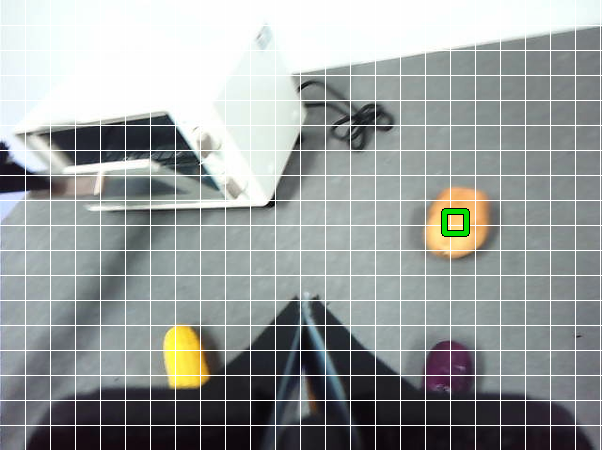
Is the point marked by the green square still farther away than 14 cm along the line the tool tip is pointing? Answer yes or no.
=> yes
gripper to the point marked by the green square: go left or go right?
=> right
